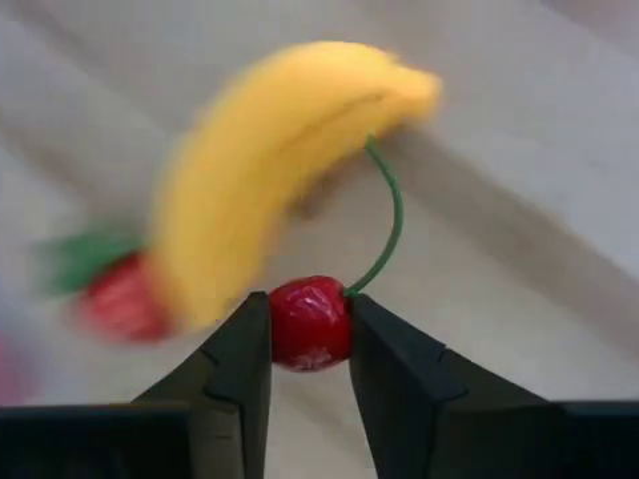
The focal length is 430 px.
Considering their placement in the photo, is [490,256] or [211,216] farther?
[490,256]

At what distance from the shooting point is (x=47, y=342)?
161 millimetres

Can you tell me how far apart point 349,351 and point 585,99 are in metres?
0.096

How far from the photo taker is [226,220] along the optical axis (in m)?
0.115

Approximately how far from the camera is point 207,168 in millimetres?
110

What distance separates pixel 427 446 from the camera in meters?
0.067

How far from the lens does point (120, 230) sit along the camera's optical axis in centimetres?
14.9

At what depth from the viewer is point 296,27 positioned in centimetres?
13.1

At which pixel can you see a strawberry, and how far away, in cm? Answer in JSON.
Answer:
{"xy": [121, 296], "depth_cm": 12.4}

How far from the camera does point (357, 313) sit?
96mm

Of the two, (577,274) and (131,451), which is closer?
(131,451)

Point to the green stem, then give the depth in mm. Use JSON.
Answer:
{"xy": [397, 220], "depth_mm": 138}

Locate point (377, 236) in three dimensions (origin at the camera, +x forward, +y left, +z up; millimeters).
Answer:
(139, -18, 1)

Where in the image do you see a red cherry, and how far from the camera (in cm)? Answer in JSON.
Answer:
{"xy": [309, 323], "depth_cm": 9.8}

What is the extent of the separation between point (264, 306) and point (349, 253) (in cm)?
5.2

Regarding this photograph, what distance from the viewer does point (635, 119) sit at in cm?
12.6

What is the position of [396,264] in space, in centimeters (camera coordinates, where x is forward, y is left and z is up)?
(14.0, -2.4, -0.8)

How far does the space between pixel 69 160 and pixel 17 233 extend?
3.7 cm

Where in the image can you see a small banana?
[280, 160]

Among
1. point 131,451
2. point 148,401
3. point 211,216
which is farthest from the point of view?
point 211,216

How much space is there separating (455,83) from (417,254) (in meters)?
0.052
